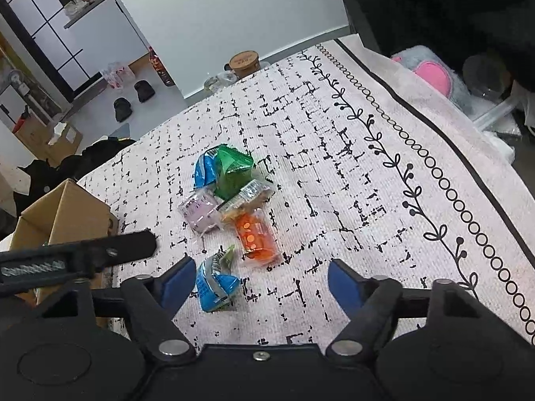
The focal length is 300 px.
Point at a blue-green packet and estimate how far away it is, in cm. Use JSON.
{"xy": [216, 281], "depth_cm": 23.3}
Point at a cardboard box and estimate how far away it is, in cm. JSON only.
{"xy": [67, 213], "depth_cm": 29.1}
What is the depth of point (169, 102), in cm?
158.4
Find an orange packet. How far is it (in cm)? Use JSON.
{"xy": [256, 237], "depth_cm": 25.2}
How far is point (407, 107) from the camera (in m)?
0.272
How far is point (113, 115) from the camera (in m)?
1.884
